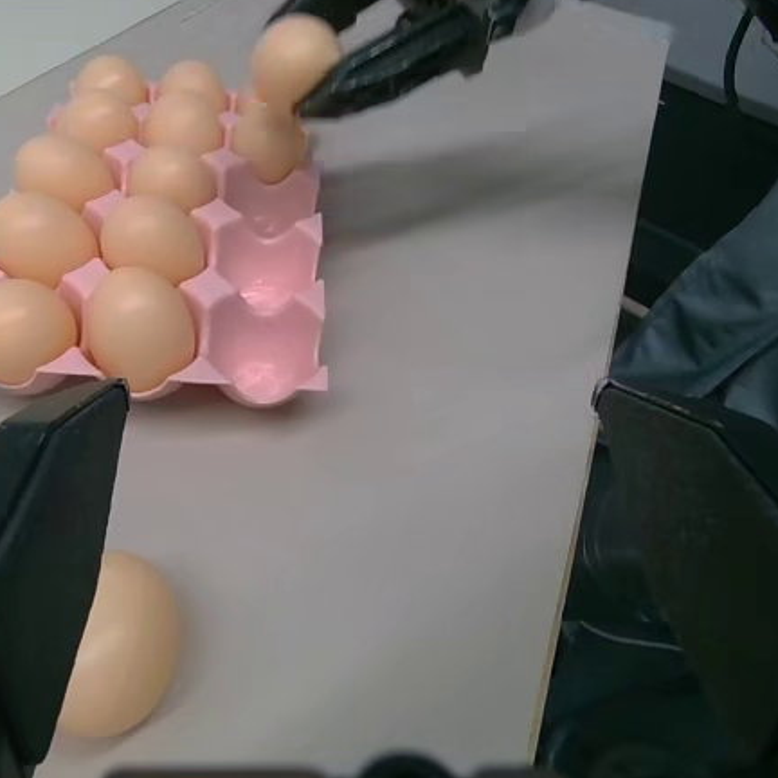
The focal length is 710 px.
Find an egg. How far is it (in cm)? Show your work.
Pixel: (137, 321)
Endpoints: (103, 280), (170, 374)
Size in pixels = sqrt((170 - 103)^2 + (374 - 280)^2) = 115 px
Real size: about 4.0 cm
Distance = focal length * real size / size in pixels = 710 * 4.0 / 115 = 24.7 cm
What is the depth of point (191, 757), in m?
0.180
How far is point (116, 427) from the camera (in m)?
0.101
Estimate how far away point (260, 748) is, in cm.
18.2
